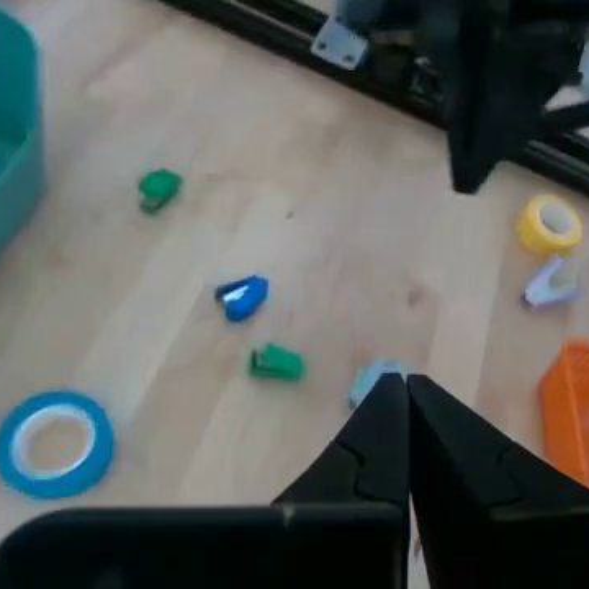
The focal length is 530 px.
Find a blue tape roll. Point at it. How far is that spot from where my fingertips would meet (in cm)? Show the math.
Where the fingertips would meet: pixel (401, 392), depth: about 11.0 cm
Blue tape roll: pixel (56, 483), depth: about 30.1 cm
Ahead = object depth - fingertip depth = 30.1 - 11.0 = 19.1 cm
Right of the fingertips: about -18.0 cm
Down from the fingertips: about 8.6 cm
Total distance = sqrt(ahead^2 + right^2 + down^2) = sqrt(19.1^2 + (-18.0)^2 + 8.6^2) = 27.6 cm
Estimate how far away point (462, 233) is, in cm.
51.3
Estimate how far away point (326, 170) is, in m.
0.501
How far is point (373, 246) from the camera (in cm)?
47.6
